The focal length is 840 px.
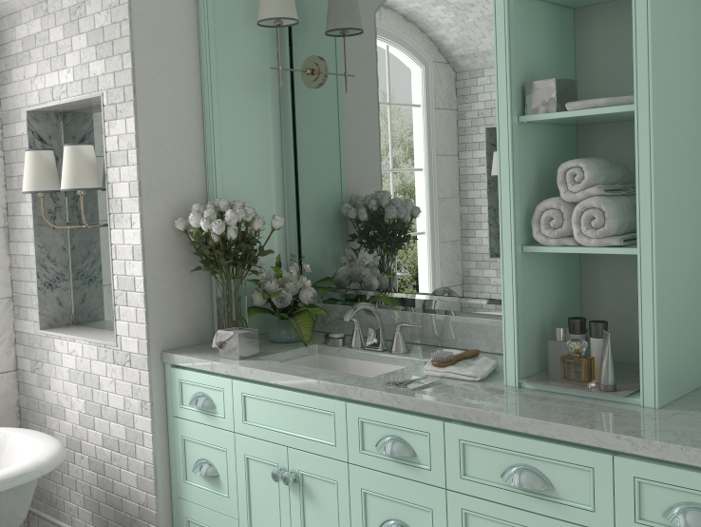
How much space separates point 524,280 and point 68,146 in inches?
81.6

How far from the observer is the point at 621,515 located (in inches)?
88.8

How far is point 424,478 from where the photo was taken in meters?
2.68

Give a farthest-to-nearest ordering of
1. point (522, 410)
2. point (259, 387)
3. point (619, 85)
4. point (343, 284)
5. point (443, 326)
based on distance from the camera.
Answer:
point (343, 284)
point (443, 326)
point (259, 387)
point (619, 85)
point (522, 410)

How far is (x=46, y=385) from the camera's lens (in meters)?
4.15

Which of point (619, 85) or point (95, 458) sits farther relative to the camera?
point (95, 458)

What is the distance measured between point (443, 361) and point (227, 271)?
3.35 feet

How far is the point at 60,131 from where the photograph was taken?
418 centimetres

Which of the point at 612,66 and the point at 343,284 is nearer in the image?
the point at 612,66

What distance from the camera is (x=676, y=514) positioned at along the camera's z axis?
2139 millimetres

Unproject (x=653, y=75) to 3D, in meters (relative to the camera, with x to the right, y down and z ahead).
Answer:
(0.84, -0.52, 2.38)

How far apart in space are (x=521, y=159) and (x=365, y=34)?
1183 millimetres

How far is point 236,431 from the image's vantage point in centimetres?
329

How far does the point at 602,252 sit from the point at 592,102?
0.45 m

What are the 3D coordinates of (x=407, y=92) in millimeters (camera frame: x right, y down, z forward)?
(236, -704, 3474)

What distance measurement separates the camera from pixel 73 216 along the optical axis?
4176mm

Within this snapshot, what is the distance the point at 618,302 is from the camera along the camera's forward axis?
2.97m

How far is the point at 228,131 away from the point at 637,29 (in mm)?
1911

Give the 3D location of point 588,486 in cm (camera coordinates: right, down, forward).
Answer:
(64, 60, 232)

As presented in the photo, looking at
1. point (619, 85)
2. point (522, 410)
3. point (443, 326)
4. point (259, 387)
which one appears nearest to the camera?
point (522, 410)

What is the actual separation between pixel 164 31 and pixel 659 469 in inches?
101

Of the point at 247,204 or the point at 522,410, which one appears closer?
the point at 522,410

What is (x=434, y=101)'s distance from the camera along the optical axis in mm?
3393
